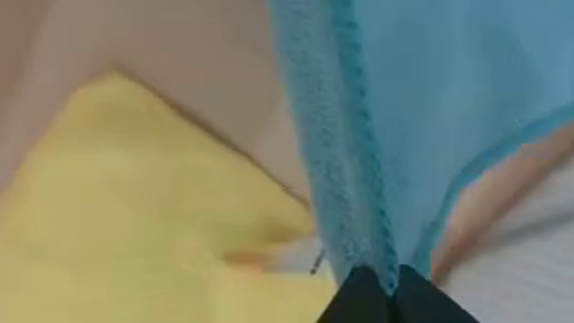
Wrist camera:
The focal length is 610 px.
**Question:** Which one is more in the foreground, pixel <499, 299> or pixel <399, 31>?
**Answer:** pixel <399, 31>

**Question:** Which one is more in the foreground, pixel <431, 165> or pixel <142, 288>?
**Answer:** pixel <431, 165>

**Question:** Roughly how far is pixel <399, 31> from pixel <72, 176> in the actual scene (m)? Leave out the unit.
**Answer:** 0.141

**Question:** How far back from the lens is pixel <72, 176> (m)? Leave out the unit.
**Answer:** 0.251

**Question:** How far does pixel <274, 238> lie from the point of view of this shot (m)? Leave out the unit.
**Answer:** 0.252

**Question:** How far apart are pixel <142, 288> and pixel <76, 170> in real space, point to point (m)? Leave out the unit.
**Answer:** 0.058

**Question:** Please tell me the depth of pixel <76, 170> as seen from the camera. (Unit: m) Leave out the unit.
**Answer:** 0.249

